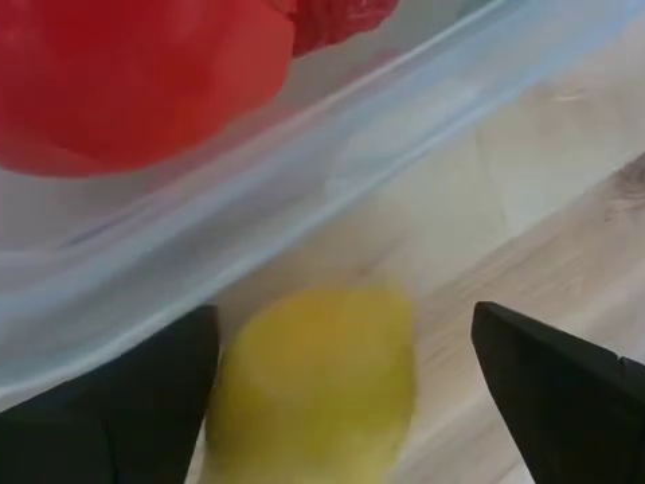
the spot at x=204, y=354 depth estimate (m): 0.092
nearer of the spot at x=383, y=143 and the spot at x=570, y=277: spot at x=383, y=143
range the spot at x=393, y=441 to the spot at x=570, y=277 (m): 0.093
